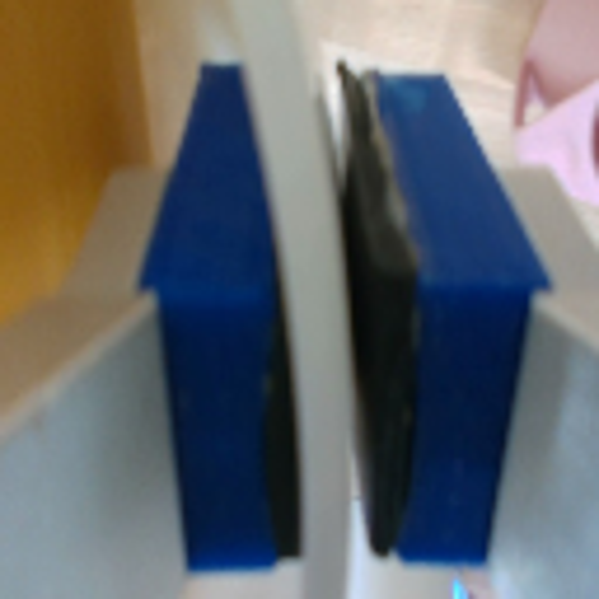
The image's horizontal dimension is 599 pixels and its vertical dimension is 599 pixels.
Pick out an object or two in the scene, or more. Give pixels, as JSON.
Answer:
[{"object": "orange food", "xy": [72, 166]}]

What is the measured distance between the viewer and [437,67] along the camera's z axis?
0.360m

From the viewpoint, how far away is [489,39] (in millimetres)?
355

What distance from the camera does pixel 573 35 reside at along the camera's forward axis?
0.345 metres
